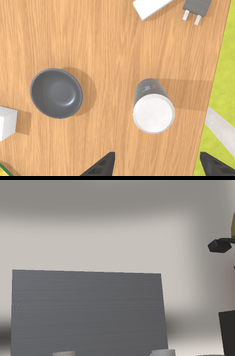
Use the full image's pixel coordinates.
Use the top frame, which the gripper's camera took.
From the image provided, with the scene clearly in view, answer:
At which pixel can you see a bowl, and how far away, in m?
[56,93], 0.375 m

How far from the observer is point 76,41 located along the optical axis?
0.356m

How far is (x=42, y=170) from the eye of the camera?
419mm

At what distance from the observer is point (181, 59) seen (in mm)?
338

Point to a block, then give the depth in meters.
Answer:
(154, 0), 0.307 meters

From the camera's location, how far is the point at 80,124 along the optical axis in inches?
15.25

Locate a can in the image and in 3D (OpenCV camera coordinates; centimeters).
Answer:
(152,107), at (4.3, 2.4, 22.5)

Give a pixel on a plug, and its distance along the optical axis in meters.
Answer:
(196, 6), 0.305 meters

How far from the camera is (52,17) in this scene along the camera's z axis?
0.353m

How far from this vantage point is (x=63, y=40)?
0.358 m

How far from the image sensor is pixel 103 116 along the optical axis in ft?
1.239

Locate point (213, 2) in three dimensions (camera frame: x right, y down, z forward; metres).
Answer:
(0.164, -0.144, 0.313)

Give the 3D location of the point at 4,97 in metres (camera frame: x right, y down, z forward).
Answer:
(-0.210, 0.020, 0.394)

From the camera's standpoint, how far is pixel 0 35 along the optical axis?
371 mm
